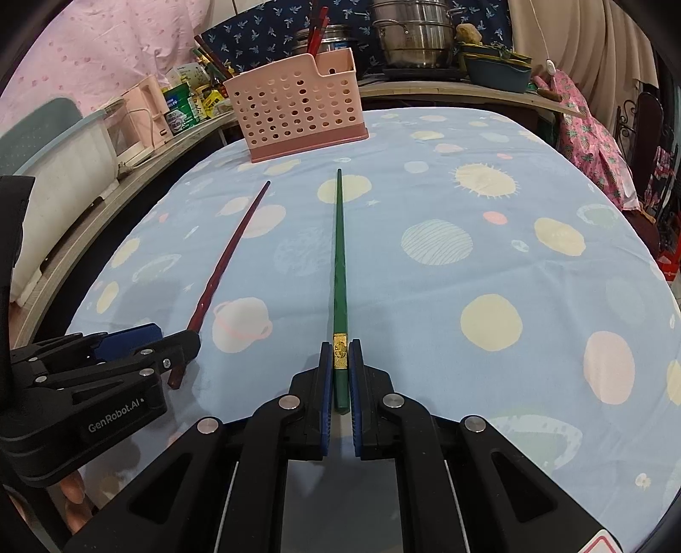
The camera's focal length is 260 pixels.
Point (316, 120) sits 12 in from the camera.
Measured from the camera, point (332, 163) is 11 in away.
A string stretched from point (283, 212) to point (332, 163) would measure 4 in.
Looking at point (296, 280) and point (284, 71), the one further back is point (284, 71).
